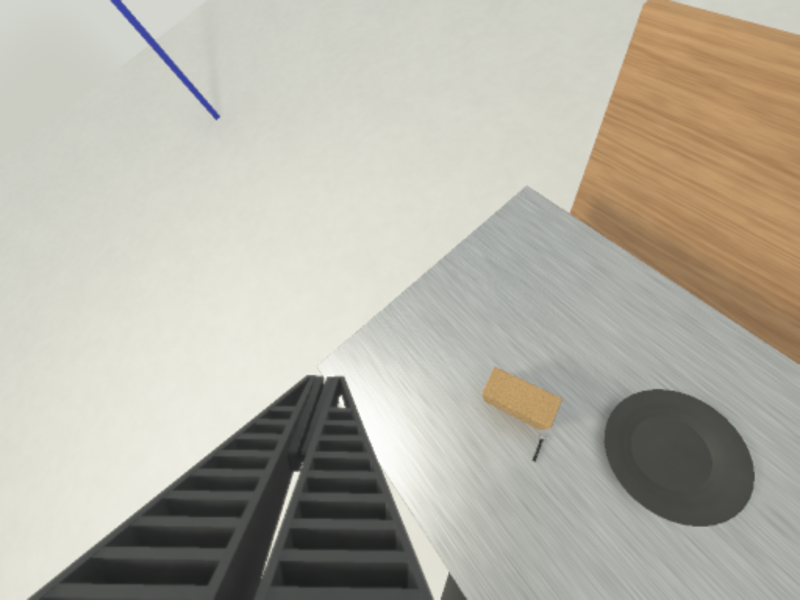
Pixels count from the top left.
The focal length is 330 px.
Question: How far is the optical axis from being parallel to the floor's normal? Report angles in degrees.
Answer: 26°

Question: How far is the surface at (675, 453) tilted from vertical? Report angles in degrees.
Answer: 90°

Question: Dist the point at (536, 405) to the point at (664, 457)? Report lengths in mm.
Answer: 193 millimetres

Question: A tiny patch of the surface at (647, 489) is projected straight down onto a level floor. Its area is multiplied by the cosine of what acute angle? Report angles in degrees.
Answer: 20°

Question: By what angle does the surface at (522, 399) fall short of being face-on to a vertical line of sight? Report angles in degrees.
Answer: 0°

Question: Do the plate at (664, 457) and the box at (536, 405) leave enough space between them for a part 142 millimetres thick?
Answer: nope

